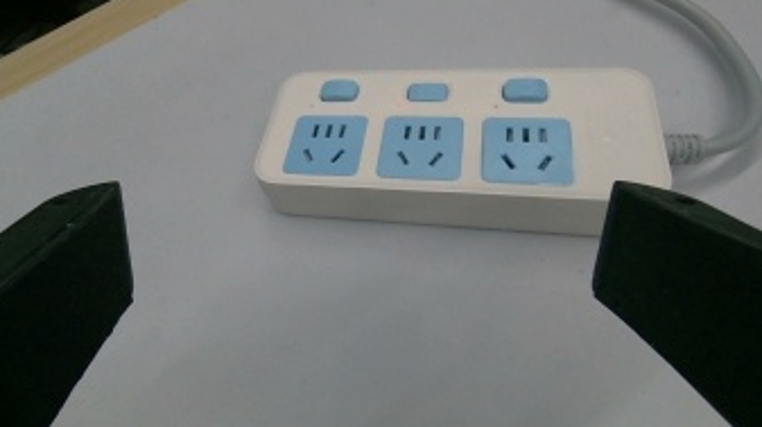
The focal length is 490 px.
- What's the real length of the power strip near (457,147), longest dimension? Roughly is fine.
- 17 cm.
